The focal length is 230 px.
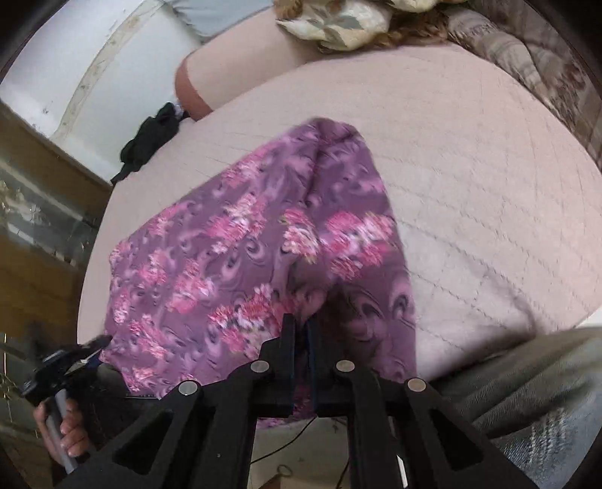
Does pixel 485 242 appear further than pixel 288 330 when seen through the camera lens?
Yes

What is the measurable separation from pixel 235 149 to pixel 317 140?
0.695ft

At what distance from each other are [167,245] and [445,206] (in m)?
0.29

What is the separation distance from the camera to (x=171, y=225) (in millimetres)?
248

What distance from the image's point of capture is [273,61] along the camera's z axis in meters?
0.45

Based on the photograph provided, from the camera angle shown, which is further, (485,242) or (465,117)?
(465,117)

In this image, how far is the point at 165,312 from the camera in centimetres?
19.6

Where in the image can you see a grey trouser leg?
(526, 376)

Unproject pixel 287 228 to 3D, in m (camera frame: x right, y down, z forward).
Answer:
(-0.008, -0.021, 0.161)

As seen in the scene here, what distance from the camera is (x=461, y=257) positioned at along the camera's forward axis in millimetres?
141

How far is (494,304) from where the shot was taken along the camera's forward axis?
0.384ft

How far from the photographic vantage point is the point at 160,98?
690mm

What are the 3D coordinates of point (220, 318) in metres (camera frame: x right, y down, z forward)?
(-0.058, 0.045, 0.162)

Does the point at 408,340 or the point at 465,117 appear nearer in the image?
the point at 408,340

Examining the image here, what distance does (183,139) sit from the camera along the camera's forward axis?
0.54m

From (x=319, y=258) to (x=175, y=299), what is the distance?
146 millimetres

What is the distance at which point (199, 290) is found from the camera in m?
0.19

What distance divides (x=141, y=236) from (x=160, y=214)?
0.169ft
